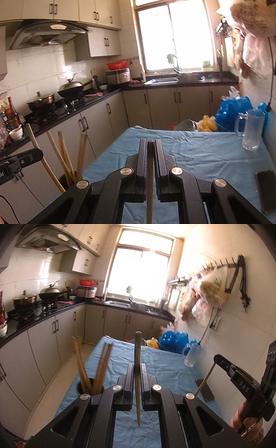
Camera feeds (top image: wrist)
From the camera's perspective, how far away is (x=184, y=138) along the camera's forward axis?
61.6 centimetres

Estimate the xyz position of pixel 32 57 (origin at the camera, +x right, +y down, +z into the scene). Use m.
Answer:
(-1.190, -0.583, 1.149)

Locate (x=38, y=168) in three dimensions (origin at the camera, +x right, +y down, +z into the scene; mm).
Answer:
(-759, 428, 803)

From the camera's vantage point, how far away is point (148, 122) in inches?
73.82

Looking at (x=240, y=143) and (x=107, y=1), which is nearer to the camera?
(x=240, y=143)

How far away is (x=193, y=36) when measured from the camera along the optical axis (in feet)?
5.736

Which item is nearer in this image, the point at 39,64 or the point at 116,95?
the point at 39,64

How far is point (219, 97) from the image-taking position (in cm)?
133.7

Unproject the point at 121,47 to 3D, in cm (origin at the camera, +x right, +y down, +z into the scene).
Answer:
(-29.3, -108.0, 220.0)

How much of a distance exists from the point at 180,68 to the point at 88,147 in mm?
1624

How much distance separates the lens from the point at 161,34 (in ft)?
6.431

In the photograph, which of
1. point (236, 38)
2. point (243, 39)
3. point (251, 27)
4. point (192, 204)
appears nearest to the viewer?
point (192, 204)

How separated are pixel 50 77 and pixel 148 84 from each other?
1228 millimetres

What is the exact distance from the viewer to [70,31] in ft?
3.691

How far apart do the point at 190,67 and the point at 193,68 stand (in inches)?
2.19

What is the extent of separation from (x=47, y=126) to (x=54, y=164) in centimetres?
30.9

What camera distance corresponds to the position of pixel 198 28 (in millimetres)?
1662

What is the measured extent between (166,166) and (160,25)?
2319mm

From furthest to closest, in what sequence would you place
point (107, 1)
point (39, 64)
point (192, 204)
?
1. point (107, 1)
2. point (39, 64)
3. point (192, 204)

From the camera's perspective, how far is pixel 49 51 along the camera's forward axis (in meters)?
1.343

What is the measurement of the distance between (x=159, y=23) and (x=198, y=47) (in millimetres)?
736

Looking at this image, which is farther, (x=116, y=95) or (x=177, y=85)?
(x=116, y=95)

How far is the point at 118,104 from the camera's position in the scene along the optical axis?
1.797 meters
